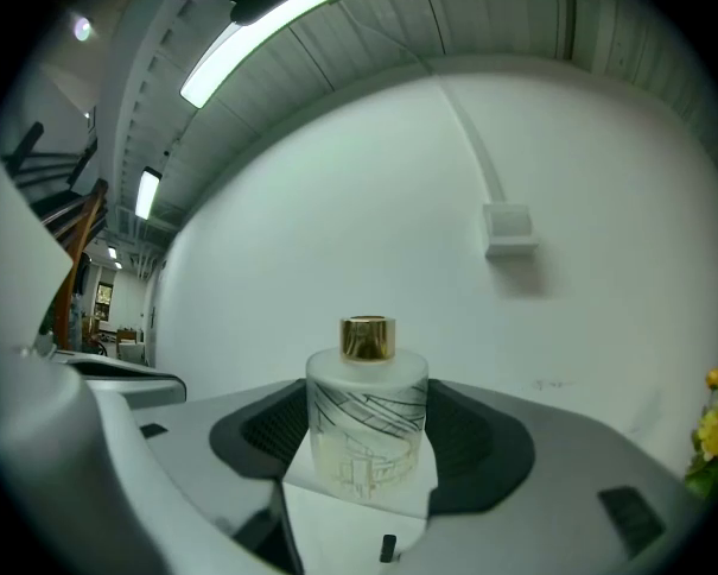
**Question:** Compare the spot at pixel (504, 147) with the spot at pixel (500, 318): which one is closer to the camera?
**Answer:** the spot at pixel (500, 318)

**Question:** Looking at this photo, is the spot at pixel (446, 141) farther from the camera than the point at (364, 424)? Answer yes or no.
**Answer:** yes

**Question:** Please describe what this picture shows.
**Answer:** A wide-angle view shows a frosted bottle with a shiny gold cap in front of a plain white wall, with a ceiling light above and part of a long room visible to the left.

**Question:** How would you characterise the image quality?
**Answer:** Fisheye distortion, dark corners, slightly soft focus

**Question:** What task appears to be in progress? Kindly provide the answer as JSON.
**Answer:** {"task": "grasping or holding a frosted bottle with a gold cap", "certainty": "moderate"}

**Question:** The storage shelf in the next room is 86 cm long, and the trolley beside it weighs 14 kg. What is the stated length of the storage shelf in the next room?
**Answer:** The storage shelf is stated to be 86 cm long.

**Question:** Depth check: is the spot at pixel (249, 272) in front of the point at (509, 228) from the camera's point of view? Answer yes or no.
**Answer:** no

